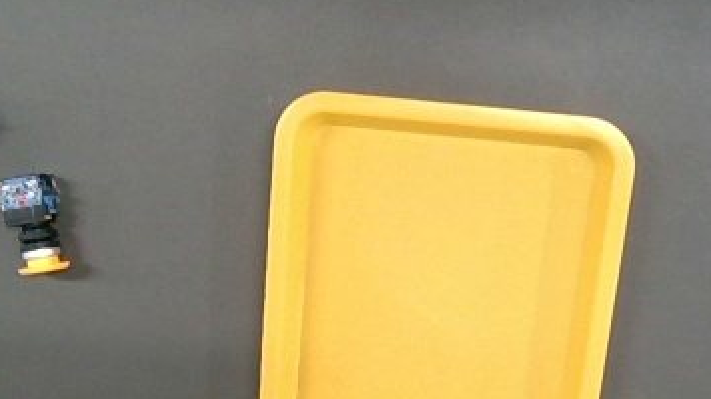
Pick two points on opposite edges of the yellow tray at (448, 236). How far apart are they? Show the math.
Physical span ~ 26.8 cm
Opposite edges: (266, 295), (607, 331)
Span in pixels = sqrt((607 - 266)**2 + (331 - 295)**2) = 343 px
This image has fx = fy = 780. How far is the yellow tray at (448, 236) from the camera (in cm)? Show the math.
Distance from the camera = focal length * physical span / span in pixels = 780 * 26.8 / 343 = 60.9 cm
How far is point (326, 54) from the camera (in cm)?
58.8
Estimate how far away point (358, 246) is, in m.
0.61
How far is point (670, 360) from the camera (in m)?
0.62
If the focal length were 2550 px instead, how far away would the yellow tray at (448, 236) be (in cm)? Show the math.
Distance from the camera = focal length * physical span / span in pixels = 2550 * 26.8 / 343 = 199.2 cm
